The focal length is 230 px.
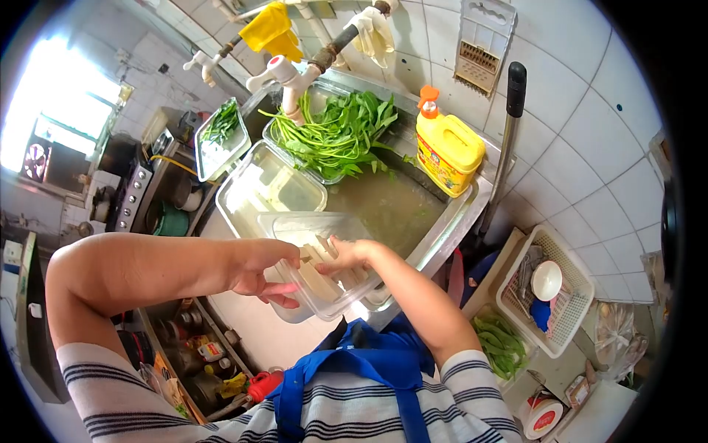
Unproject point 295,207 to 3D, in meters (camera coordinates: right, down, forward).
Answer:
(-0.107, -0.069, 0.622)

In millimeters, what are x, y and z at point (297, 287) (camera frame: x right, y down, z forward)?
(-43, 65, 261)

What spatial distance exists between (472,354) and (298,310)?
25.8 cm

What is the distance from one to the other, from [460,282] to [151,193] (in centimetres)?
176.4

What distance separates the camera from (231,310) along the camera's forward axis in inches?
65.14

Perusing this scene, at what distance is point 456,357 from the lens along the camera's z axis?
23.8 cm

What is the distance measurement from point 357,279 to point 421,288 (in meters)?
0.178

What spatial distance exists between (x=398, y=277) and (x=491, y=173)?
350mm

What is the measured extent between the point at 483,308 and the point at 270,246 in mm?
729

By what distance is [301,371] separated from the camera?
0.785 ft

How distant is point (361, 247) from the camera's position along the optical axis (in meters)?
0.374

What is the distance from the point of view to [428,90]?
30.3 cm

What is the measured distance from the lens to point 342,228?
0.555 m

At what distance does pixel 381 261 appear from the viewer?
0.356m

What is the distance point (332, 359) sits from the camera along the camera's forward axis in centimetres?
24.8

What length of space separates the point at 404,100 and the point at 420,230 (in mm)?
371

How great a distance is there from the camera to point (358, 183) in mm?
722

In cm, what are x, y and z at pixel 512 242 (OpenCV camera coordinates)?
(63.6, 3.5, 62.1)
